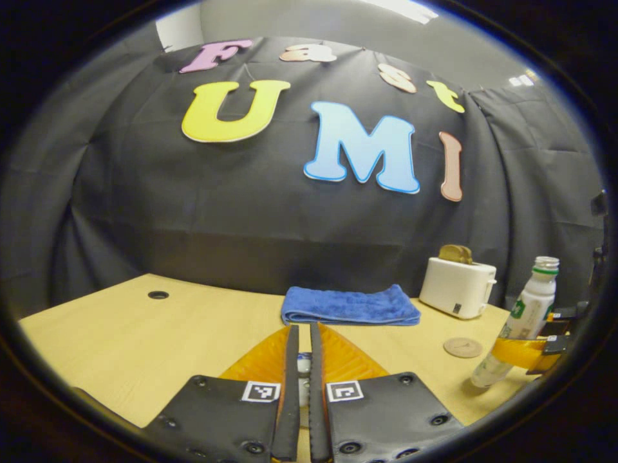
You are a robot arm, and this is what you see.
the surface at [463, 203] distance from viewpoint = 65.5 centimetres.
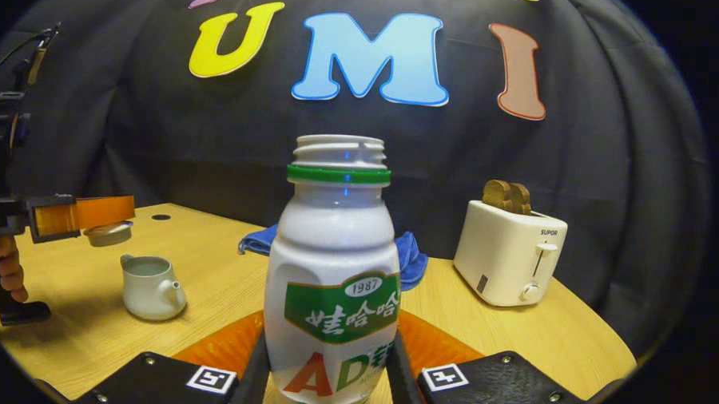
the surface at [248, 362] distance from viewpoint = 7.5 centimetres.
